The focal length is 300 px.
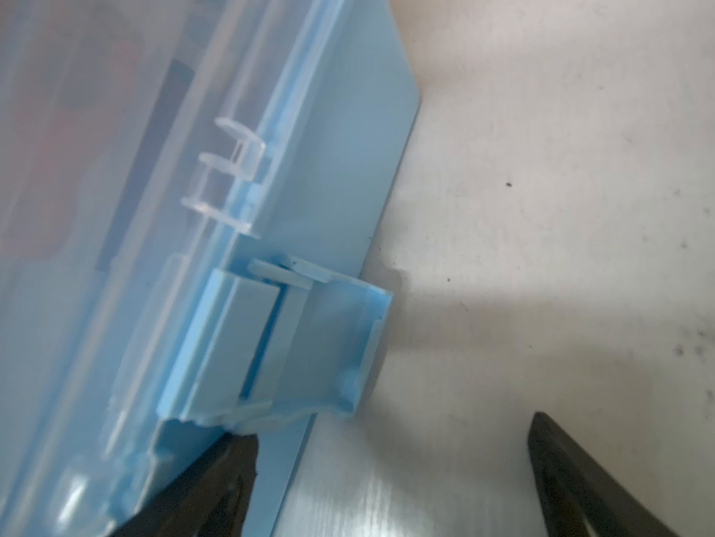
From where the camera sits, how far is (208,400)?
0.07m

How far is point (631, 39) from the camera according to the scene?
10.7 centimetres

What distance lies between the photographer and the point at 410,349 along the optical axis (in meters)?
0.12

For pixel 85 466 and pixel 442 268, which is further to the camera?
pixel 442 268

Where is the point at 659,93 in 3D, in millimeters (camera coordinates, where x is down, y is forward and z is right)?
(-59, 99, 109)

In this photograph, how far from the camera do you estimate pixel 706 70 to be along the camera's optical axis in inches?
3.69

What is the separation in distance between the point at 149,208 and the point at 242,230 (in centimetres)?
2.1

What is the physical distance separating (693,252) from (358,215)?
11.1 centimetres

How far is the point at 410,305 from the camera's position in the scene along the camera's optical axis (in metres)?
0.12

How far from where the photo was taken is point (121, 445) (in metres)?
0.07

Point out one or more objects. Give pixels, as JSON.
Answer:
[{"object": "latch", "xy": [303, 335]}]

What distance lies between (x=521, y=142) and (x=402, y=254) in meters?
0.06

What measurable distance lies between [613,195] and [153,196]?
0.14 m

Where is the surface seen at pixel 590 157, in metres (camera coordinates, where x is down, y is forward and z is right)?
(-0.039, 0.105, 0.087)

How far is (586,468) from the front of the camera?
69 millimetres

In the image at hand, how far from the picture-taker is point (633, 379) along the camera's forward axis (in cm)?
8.5

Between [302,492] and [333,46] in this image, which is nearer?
[333,46]
